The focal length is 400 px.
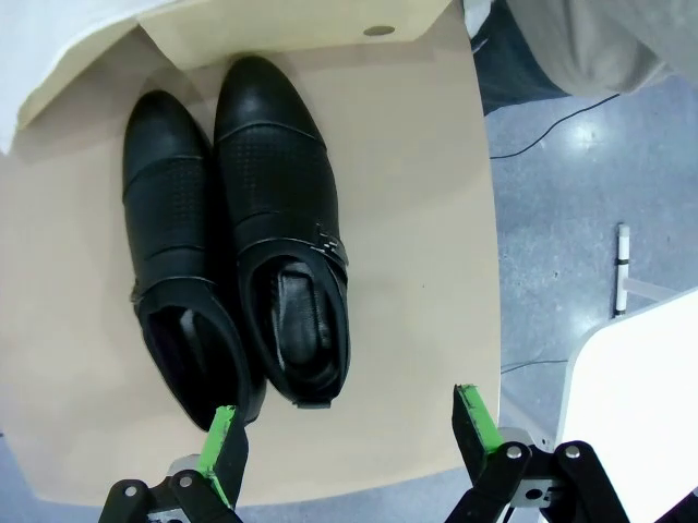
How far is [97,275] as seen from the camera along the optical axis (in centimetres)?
31.6

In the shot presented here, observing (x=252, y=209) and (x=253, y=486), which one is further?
(x=253, y=486)

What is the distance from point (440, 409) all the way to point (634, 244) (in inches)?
61.03

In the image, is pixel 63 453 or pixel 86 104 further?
pixel 63 453

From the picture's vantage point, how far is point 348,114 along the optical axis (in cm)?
32.4

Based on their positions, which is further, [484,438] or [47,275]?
[47,275]

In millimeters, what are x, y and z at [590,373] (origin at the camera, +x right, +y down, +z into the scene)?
(298, 127, 414)

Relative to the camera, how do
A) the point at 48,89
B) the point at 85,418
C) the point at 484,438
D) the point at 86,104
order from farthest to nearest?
the point at 85,418 → the point at 86,104 → the point at 48,89 → the point at 484,438

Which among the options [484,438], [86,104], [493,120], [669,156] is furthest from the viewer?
[669,156]

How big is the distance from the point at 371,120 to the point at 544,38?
0.887 ft

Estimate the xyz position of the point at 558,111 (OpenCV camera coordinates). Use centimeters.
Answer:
(79.5, -59.3, 127.2)

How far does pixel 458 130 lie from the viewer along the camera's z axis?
339 mm

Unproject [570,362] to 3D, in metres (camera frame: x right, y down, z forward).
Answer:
(0.268, 0.112, 0.418)

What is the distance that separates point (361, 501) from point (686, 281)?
188.2 cm

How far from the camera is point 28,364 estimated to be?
0.319m

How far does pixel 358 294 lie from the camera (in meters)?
0.351

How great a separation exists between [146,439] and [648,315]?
24.36 inches

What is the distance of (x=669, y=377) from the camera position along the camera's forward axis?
45.2cm

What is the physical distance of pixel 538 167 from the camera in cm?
129.0

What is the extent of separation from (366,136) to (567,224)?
1.301 meters

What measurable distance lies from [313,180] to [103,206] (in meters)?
0.196

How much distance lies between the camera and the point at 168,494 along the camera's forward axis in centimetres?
8.5

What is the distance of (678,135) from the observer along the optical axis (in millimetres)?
1376
